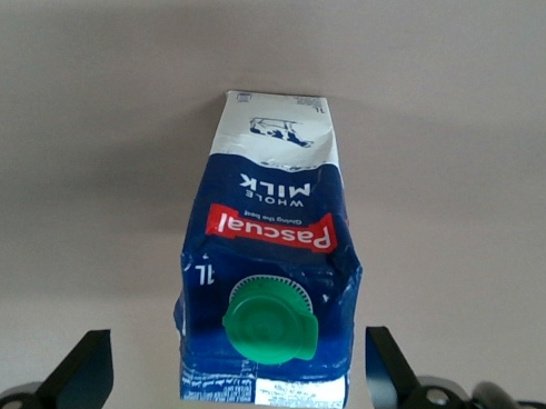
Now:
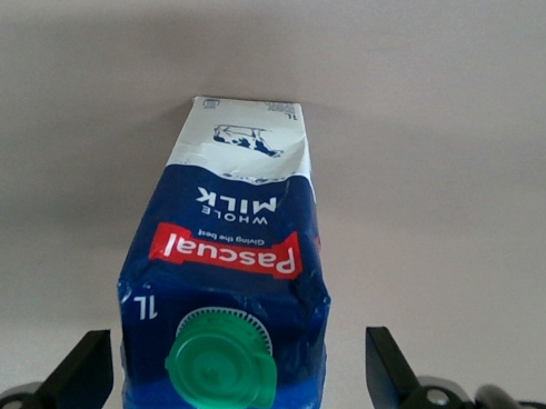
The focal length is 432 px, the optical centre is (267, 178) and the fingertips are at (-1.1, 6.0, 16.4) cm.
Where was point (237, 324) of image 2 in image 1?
[284, 288]
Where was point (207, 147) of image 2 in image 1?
[245, 138]
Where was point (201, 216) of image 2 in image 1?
[245, 199]
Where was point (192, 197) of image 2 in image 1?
[236, 182]
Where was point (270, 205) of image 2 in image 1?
[305, 190]
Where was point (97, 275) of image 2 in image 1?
[135, 255]
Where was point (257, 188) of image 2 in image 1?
[292, 175]
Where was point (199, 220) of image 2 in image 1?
[244, 202]
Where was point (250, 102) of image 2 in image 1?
[280, 96]
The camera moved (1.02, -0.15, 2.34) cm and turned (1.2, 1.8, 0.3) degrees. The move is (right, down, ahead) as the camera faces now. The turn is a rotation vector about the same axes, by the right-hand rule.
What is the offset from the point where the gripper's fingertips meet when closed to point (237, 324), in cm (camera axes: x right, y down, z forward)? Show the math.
Same point in image 1: (284, 288)
Lens distortion: small
With the camera's turn undone = (284, 288) rotated by (-1.2, -1.8, -0.3) degrees = (271, 298)
Parallax in x = 271 - 237 = 34 px
Pixels from centre = 271 - 267 = 4 px
Depth = (focal length * move right - pixels from centre * move ahead) / parallax = (432 * 1.02 - 4 * 2.34) / 34 = (440.64 - 9.36) / 34 = 431.28 / 34 = 12.7 cm
Right of the camera = (x - centre x) * depth / focal length = (237 - 267) * 12.7 / 432 = -0.9 cm
Down from the camera = (y - centre y) * depth / focal length = (324 - 178) * 12.7 / 432 = 4.3 cm
From the fingertips = (right, down, depth) - fingertips = (-0.9, 4.3, 12.7) - (-1.1, 6.0, 16.4) = (0.2, -1.7, -3.7) cm
Between the fingers? no
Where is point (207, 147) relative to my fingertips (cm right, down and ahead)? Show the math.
Same point in image 1: (245, 138)
Lens distortion: small
With the camera's turn undone = (245, 138) rotated by (-1.2, -1.8, -0.3) degrees = (231, 147)
Parallax in x = 231 - 207 = 24 px
Pixels from centre = 231 - 267 = -36 px
Depth = (focal length * move right - pixels from centre * move ahead) / parallax = (432 * 1.02 - (-36) * 2.34) / 24 = (440.64 - (-84.24)) / 24 = 524.88 / 24 = 21.9 cm
Right of the camera = (x - centre x) * depth / focal length = (207 - 267) * 21.9 / 432 = -3.0 cm
Down from the camera = (y - centre y) * depth / focal length = (147 - 178) * 21.9 / 432 = -1.6 cm
From the fingertips = (right, down, depth) - fingertips = (-3.0, -1.6, 21.9) - (-1.1, 6.0, 16.4) = (-1.9, -7.6, 5.5) cm
Between the fingers? no
